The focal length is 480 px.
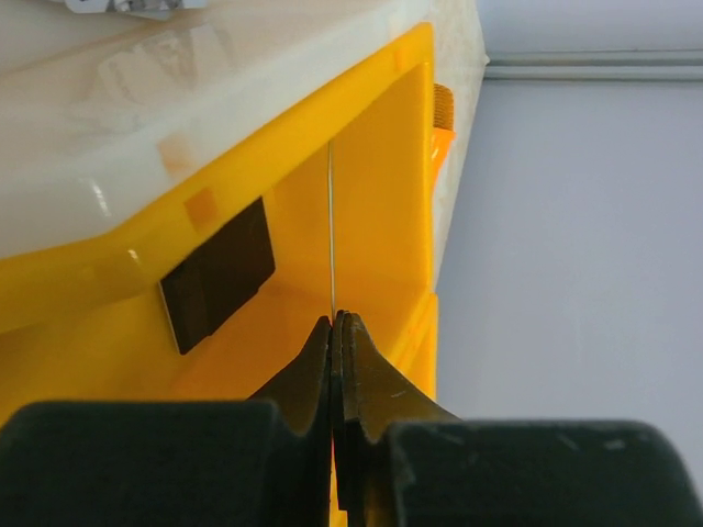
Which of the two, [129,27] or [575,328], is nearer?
[129,27]

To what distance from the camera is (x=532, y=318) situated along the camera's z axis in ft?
1.842

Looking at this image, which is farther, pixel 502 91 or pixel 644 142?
pixel 502 91

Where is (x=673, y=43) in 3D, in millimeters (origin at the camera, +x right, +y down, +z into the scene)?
(357, -244, 529)

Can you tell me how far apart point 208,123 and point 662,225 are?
58.4 cm

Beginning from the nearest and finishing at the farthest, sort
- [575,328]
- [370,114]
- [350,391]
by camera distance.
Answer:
[350,391]
[370,114]
[575,328]

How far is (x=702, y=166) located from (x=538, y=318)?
0.243m

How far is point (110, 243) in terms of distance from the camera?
0.065 metres

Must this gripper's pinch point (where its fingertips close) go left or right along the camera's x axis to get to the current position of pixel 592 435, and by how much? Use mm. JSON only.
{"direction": "right", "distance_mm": 20}

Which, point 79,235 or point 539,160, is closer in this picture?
point 79,235

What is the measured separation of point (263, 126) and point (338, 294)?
13.8 cm

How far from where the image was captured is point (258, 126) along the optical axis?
89 mm

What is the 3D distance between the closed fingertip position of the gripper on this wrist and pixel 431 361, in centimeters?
11.4

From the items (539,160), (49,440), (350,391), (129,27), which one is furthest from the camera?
(539,160)

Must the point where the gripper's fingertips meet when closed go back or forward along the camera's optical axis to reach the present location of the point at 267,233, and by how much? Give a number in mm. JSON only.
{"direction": "forward", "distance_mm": 77}

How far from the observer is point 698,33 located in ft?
1.661

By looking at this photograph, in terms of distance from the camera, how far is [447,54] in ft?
1.461

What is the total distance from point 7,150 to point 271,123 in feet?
0.147

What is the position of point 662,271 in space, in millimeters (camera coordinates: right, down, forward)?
(339, 9, 520)

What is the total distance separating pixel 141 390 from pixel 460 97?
458 mm

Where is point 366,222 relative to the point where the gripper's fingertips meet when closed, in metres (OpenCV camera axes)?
(0.010, -0.038, 0.061)

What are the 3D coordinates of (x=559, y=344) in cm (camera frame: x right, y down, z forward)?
(23.7, 9.2, 54.5)

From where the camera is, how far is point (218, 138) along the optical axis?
80 millimetres

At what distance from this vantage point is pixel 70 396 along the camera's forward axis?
0.145 meters

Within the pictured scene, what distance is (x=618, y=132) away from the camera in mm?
567

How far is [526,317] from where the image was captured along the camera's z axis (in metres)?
0.564

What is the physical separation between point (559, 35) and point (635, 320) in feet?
1.108
